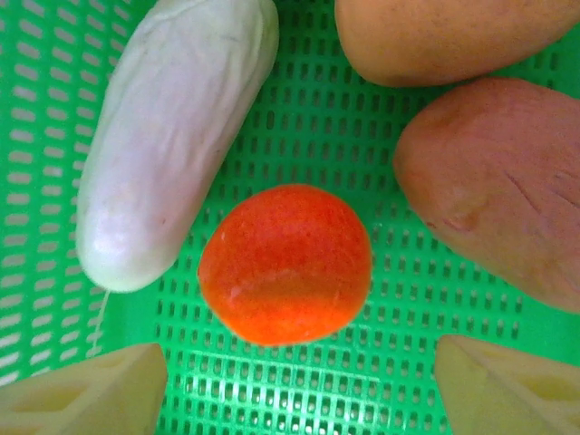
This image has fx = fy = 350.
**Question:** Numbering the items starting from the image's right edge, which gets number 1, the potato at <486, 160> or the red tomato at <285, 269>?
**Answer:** the potato

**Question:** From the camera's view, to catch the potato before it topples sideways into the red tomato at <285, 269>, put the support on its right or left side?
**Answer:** left

